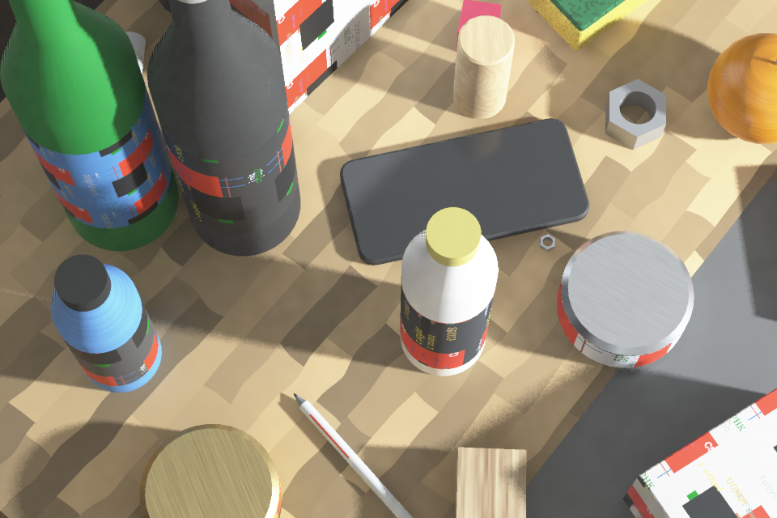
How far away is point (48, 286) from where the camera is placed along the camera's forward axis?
3.240 feet

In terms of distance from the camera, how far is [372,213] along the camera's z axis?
0.998m

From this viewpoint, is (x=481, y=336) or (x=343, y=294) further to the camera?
(x=343, y=294)

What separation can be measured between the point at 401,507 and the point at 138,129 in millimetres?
282

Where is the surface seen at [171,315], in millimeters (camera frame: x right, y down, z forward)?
(-142, 37, 980)

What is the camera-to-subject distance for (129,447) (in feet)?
3.109

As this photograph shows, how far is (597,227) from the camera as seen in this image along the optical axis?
1.003 meters

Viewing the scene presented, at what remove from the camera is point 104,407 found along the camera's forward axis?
957 millimetres

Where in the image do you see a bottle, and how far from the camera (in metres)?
(447, 293), 0.839 metres

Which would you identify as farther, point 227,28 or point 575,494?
point 575,494

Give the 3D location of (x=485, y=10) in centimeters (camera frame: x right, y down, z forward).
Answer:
(6.7, -17.2, 103.3)

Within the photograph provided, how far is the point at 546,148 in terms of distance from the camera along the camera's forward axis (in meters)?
1.015

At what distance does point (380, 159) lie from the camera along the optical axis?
39.85 inches

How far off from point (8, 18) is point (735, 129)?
2.386 feet

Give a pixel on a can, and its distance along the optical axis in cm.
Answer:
(625, 299), 94.7 cm

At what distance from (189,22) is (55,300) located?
0.674 feet

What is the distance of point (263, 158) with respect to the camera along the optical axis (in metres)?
0.873

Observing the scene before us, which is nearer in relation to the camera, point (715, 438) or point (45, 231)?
point (715, 438)

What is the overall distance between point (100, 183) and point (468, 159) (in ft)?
0.840
